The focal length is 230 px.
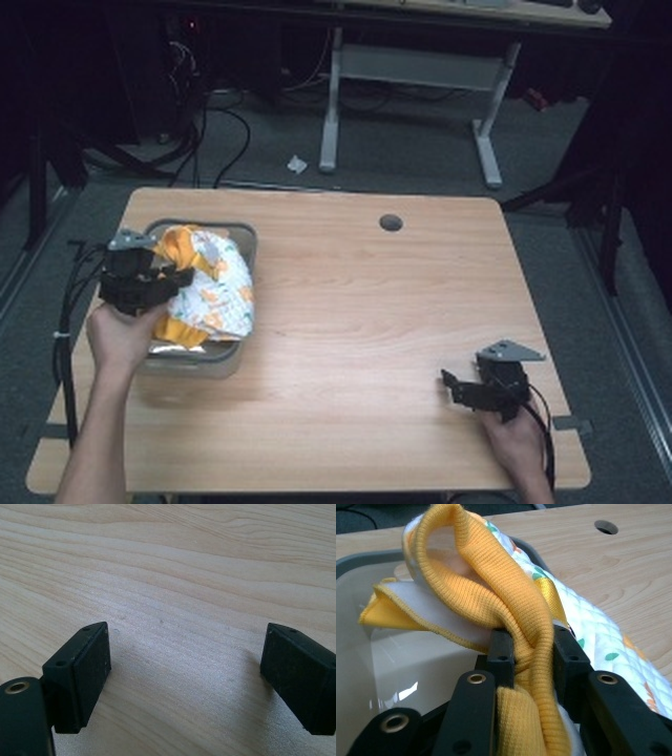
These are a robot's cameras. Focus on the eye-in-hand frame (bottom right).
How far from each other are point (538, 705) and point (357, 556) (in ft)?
0.663

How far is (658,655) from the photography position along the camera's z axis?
0.955 ft

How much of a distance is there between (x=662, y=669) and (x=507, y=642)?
0.274 metres

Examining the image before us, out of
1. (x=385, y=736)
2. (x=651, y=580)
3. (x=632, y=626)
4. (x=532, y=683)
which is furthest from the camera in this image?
(x=651, y=580)

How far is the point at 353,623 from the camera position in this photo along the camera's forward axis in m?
0.216

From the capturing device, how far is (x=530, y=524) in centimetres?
41.7

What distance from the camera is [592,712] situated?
0.071m

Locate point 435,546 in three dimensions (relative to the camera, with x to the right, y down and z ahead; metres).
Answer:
(-0.029, -0.035, 0.095)

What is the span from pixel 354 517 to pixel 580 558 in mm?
1568

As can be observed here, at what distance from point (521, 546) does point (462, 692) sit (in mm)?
204

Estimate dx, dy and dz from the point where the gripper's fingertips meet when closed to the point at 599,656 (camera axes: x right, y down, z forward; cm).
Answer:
(3.9, 0.6, 0.5)

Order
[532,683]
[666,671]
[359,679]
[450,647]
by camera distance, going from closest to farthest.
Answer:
1. [532,683]
2. [359,679]
3. [450,647]
4. [666,671]

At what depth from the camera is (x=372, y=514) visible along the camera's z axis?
1.434 meters

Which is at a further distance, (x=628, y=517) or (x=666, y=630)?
(x=628, y=517)

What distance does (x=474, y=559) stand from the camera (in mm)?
97

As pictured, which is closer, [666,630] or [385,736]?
[385,736]

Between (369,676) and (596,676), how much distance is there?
0.727 ft

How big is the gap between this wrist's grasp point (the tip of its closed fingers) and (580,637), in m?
0.039

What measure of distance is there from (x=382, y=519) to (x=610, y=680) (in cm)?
172.6

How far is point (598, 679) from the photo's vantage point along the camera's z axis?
71 millimetres

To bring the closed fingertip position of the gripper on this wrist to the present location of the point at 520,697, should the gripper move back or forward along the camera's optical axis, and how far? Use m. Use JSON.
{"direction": "back", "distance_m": 0.038}

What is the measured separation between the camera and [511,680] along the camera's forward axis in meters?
0.081

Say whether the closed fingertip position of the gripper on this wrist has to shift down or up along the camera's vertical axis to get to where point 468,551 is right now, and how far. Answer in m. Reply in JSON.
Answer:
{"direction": "up", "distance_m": 0.041}

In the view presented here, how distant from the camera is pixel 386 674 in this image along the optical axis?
0.752 feet

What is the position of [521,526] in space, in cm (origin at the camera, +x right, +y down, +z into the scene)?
(3.1, -18.6, 41.0)

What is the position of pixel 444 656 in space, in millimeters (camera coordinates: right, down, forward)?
(-64, 29, 248)

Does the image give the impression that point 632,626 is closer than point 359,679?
No
